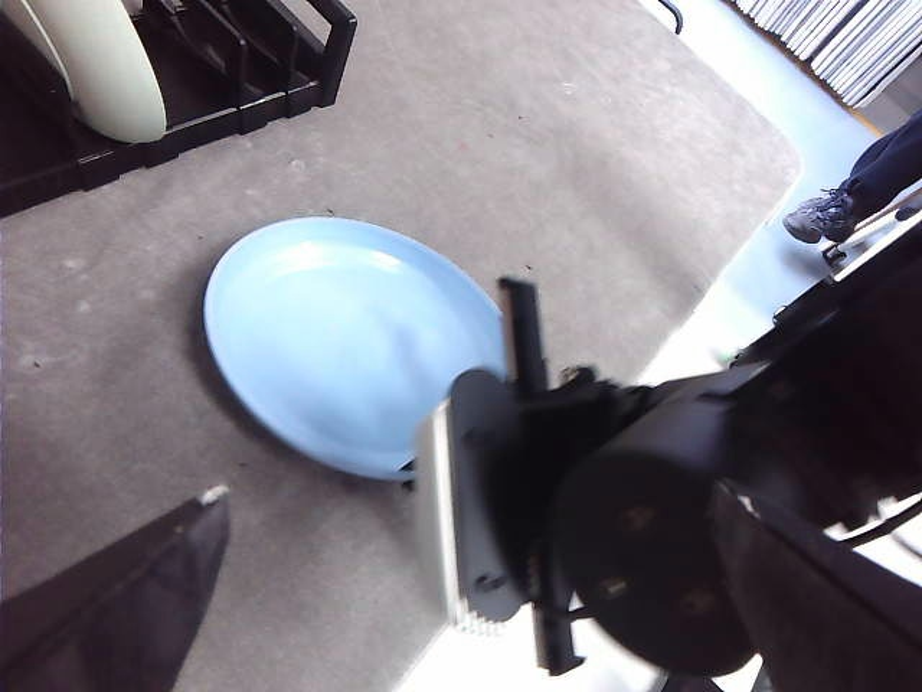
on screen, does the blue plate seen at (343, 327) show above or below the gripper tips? above
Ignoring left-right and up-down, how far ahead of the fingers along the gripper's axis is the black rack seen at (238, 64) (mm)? 383 mm
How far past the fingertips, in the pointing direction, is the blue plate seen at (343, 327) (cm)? 30.5 cm
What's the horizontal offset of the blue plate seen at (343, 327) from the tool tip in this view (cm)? left: 8.6 cm
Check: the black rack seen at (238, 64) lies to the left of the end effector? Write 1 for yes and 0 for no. 1
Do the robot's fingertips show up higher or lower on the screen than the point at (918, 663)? higher
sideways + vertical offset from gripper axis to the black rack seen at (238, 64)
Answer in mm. left: 161 mm; up: 95 mm
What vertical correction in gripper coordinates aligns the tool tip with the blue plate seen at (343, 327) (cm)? down: 6.9 cm
